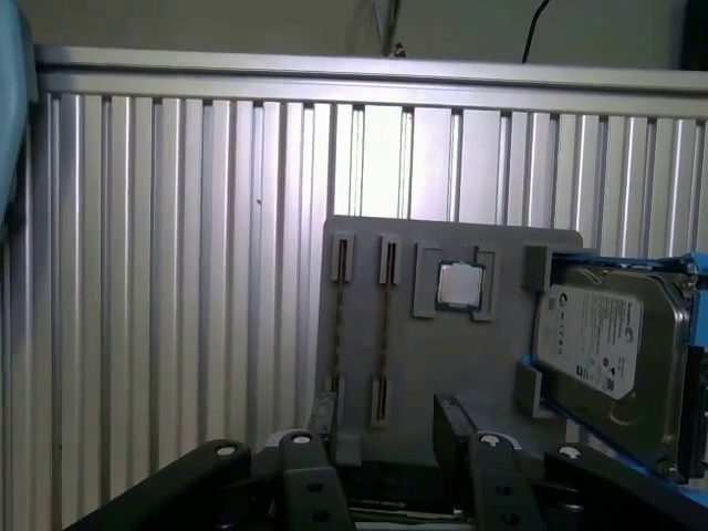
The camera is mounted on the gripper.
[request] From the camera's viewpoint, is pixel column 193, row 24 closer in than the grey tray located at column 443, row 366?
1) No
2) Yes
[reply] 1)
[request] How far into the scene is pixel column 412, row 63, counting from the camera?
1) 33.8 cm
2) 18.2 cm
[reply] 1)
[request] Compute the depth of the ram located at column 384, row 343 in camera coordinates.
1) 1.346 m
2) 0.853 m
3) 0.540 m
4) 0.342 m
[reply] 4)
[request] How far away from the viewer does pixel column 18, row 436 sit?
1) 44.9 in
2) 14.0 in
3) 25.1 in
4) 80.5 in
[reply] 2)
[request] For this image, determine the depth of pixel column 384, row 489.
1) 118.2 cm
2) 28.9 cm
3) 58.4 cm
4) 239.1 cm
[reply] 2)
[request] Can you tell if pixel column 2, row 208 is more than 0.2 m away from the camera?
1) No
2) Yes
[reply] 2)
